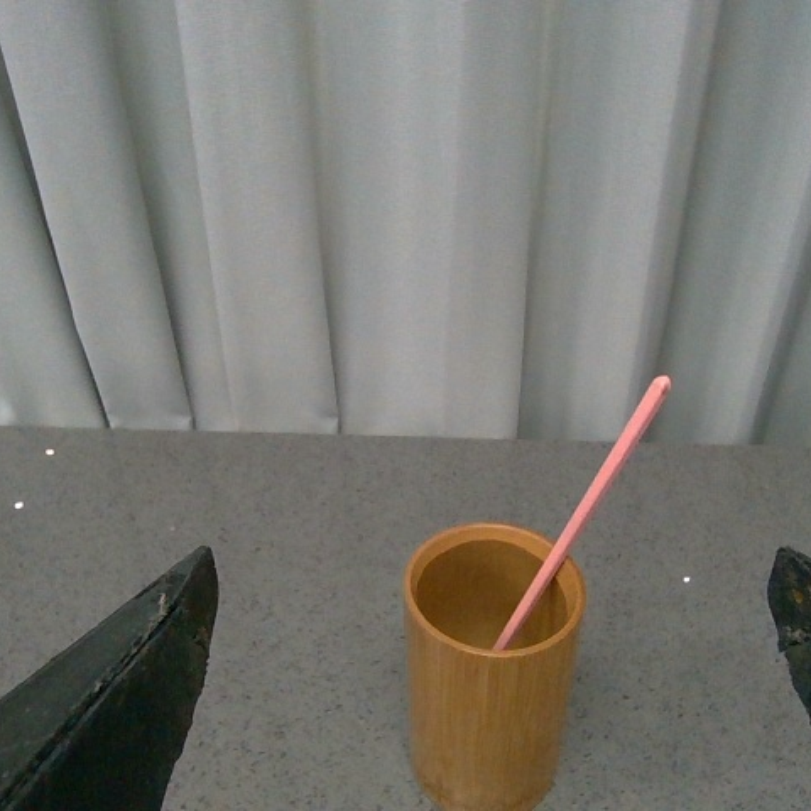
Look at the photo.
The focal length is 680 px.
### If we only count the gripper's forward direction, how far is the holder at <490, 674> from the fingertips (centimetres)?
Around 11 centimetres to go.

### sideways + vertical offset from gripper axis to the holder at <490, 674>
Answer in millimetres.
You'd move 19 millimetres to the right and 166 millimetres down.

